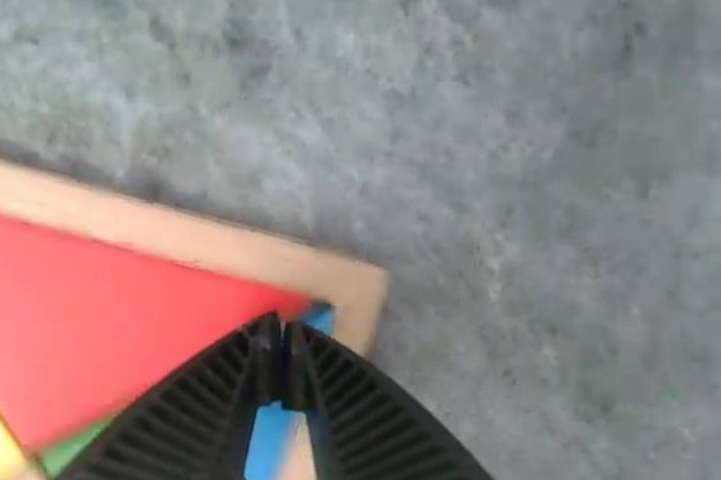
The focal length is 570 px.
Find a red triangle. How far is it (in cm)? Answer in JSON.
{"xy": [66, 323], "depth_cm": 12.7}
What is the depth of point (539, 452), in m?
0.147
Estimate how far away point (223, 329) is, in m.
0.130
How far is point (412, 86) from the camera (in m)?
0.131
